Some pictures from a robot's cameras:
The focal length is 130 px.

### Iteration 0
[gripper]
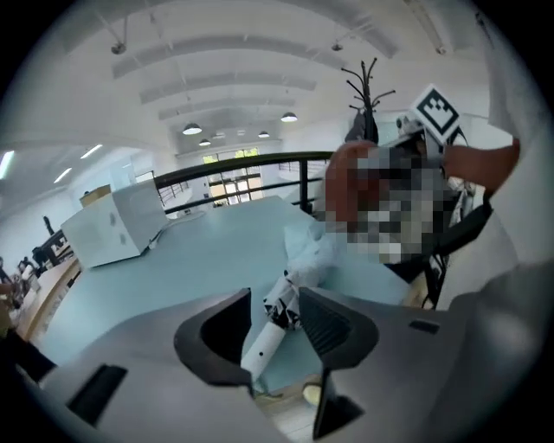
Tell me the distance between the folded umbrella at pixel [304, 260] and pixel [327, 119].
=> 557.8 cm
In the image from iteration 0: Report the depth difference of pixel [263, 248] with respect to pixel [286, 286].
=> 18.3 cm

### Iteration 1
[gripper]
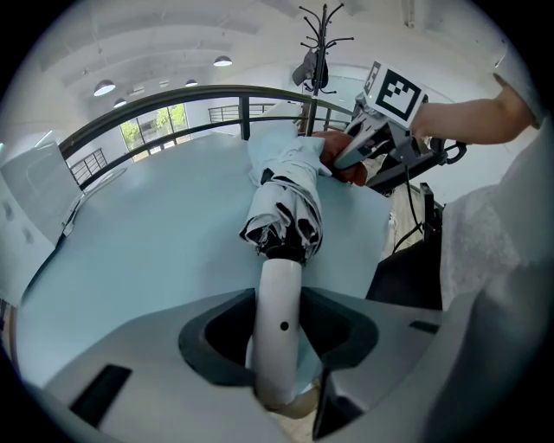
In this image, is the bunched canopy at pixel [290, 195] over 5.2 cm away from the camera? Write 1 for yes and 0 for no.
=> 1

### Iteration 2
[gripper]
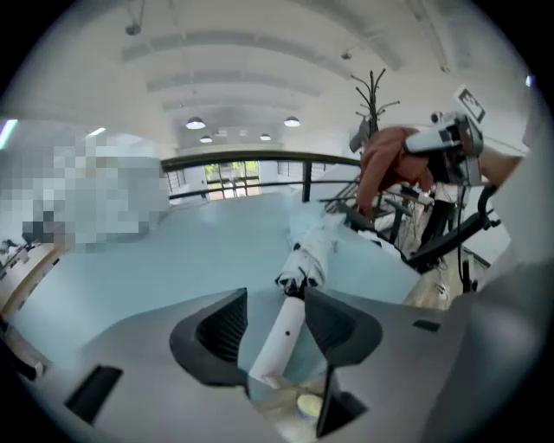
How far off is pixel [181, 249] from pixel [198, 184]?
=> 685.8 cm
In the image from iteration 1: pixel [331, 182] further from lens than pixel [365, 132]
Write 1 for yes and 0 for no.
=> 1
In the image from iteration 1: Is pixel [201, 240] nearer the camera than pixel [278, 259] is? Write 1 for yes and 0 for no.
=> 0
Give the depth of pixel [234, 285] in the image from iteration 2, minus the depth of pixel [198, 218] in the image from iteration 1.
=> 4.4 cm
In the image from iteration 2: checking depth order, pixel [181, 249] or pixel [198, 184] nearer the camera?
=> pixel [181, 249]
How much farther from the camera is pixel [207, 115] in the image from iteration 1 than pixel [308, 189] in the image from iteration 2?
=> 289.2 cm
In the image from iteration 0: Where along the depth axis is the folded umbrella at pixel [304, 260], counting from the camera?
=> 22.9 cm
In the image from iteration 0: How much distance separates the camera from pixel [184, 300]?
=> 22.5 cm
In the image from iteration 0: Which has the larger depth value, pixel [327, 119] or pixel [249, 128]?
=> pixel [249, 128]
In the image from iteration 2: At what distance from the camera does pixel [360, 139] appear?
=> 79.4 cm
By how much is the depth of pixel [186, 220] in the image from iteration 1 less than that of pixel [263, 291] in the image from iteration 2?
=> 4.1 cm
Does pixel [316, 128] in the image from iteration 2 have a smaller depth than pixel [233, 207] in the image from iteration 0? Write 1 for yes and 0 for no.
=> 0
